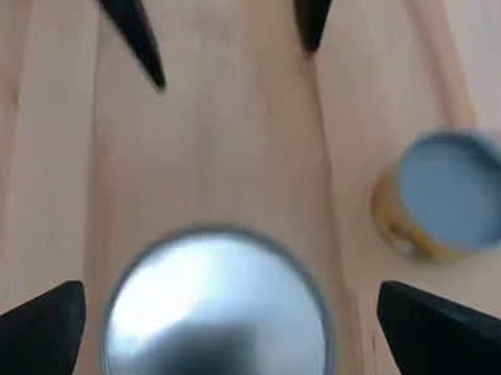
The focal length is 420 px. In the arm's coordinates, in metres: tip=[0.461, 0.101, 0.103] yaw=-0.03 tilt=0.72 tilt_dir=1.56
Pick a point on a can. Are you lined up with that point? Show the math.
Can: at (448, 202)
Where the gripper would land if lowered vertically: (224, 338)
Error right in the image ≈ 0.110 m
Error up in the image ≈ 0.062 m
Image right, in the arm's axes = (cos(yaw), sin(yaw)) = (cos(-0.03), sin(-0.03)) = (1.000, -0.030)
Image up, in the arm's axes = (-sin(yaw), cos(yaw)) = (0.030, 1.000)
Move = error right · image right + error up · image up = 0.110 · (1.000, -0.030) + 0.062 · (0.030, 1.000) = (0.112, 0.059) m
New position = tip + move = (0.461, 0.101) + (0.112, 0.059) = (0.573, 0.160) m
Distance to move = √(0.112² + 0.059²) = 0.127 m
Lined up (within 0.02 m)? 0.127 ≥ 0.02, so no
